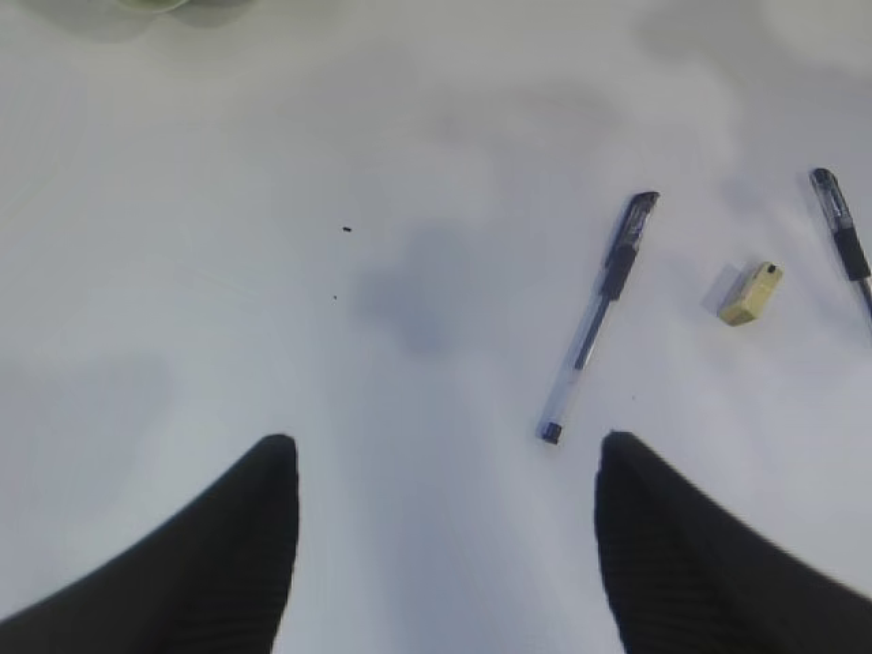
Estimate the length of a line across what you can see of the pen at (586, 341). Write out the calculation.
True size: about 14.7 cm
Endpoints: (547, 440), (647, 192)
Apparent size = sqrt((647 - 547)^2 + (440 - 192)^2) = 267 px
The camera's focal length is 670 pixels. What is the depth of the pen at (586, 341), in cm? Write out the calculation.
Distance from the camera = focal length * true size / apparent size = 670 * 14.7 / 267 = 36.9 cm
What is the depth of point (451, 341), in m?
0.33
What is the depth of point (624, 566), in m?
0.10
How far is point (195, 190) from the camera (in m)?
0.33
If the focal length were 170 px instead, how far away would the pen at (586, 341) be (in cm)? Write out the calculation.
Distance from the camera = focal length * true size / apparent size = 170 * 14.7 / 267 = 9.4 cm
